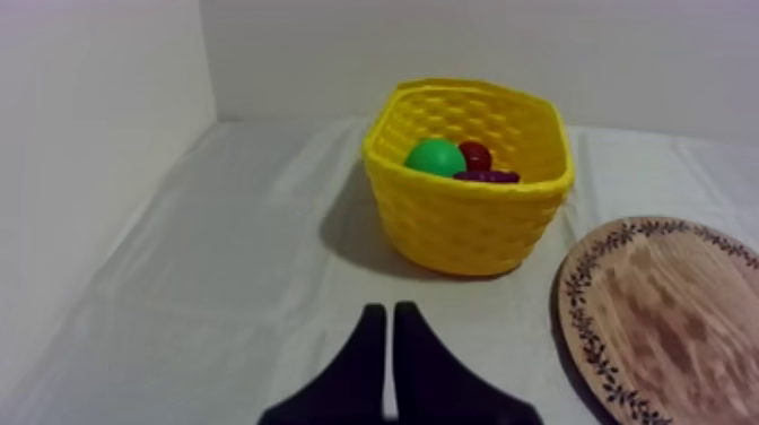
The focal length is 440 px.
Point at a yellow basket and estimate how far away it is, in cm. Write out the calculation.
Location: (468, 232)
Endpoints: (367, 172), (572, 183)
Apparent span = sqrt((572 - 367)**2 + (183 - 172)**2) = 205 px
True span ~ 16.9 cm
Distance from the camera = focal length * true span / apparent span = 440 * 16.9 / 205 = 36.3 cm
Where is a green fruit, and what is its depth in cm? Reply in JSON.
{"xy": [436, 158], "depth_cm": 45.0}
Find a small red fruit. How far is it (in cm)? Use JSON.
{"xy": [476, 153], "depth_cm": 49.9}
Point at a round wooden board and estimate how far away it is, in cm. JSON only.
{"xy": [678, 318], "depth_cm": 31.6}
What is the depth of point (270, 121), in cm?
72.2
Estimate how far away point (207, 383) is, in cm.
31.5
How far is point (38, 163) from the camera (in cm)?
33.5
